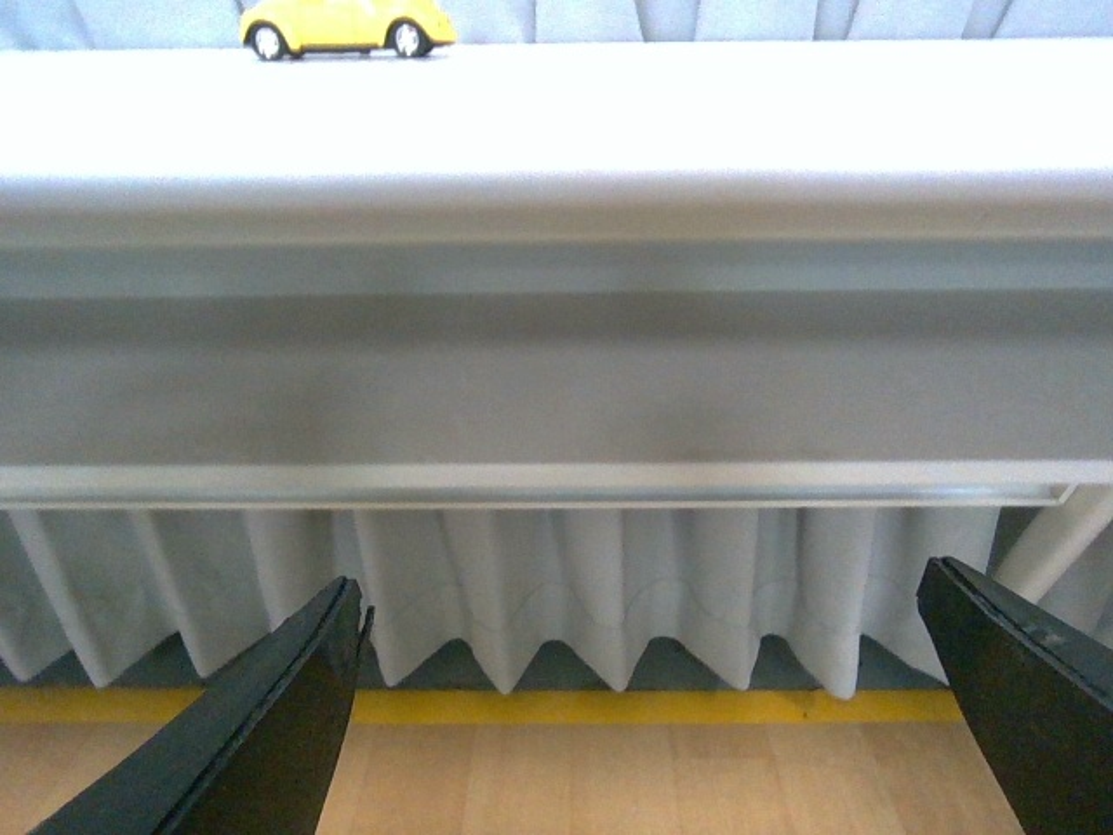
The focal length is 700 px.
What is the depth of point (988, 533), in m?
0.748
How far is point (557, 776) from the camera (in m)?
0.758
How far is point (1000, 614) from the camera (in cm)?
8.3
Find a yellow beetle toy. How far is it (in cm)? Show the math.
Position in the image: (345, 26)
Endpoints: (239, 30), (454, 30)
Apparent size = 454 - 239 = 215 px
Physical size ≈ 14.3 cm
Depth = focal length · physical size / apparent size = 700 · 14.3 / 215 = 46.6 cm
